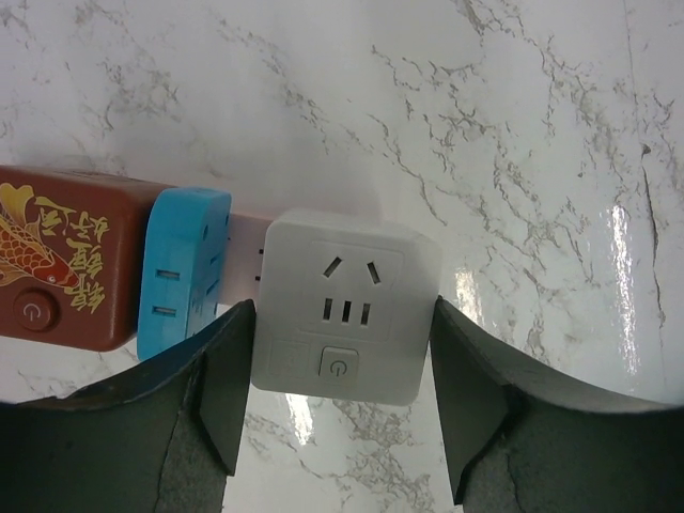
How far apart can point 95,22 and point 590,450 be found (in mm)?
260

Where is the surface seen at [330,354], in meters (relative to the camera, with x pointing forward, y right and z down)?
(0.138, -0.006, 0.032)

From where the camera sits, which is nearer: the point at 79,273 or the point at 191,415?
the point at 191,415

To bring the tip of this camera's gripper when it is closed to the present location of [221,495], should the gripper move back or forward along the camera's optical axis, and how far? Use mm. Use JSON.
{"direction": "back", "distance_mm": 42}

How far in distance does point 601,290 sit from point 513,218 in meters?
0.06

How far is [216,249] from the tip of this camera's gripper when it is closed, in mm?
62

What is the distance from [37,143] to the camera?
213mm

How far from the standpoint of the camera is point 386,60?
21.0 cm

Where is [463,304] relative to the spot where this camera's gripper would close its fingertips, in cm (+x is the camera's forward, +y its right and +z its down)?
(7.9, 6.4, 0.6)

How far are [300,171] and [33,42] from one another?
0.480 feet

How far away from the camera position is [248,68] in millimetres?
210

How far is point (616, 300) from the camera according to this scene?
22.9cm

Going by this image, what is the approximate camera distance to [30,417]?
0.04 m

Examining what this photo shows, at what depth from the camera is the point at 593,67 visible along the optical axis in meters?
0.21

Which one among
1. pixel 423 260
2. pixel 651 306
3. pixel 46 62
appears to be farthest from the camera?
pixel 651 306

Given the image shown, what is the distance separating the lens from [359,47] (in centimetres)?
20.9

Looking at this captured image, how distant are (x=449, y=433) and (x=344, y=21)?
0.631 ft

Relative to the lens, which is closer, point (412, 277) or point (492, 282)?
point (412, 277)

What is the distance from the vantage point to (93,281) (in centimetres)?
13.6

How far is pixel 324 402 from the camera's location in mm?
234

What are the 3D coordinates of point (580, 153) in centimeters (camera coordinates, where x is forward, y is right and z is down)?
(21.8, 12.2, -5.5)

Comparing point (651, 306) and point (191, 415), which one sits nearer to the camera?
point (191, 415)

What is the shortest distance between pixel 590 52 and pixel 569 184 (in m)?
0.07

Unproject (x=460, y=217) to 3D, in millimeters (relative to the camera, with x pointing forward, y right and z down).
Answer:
(222, 59, -22)

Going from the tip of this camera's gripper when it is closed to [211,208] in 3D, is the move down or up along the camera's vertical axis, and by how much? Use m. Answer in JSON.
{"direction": "up", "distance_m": 0.037}

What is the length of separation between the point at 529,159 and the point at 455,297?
0.08m

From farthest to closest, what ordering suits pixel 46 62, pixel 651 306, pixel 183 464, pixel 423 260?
1. pixel 651 306
2. pixel 46 62
3. pixel 423 260
4. pixel 183 464
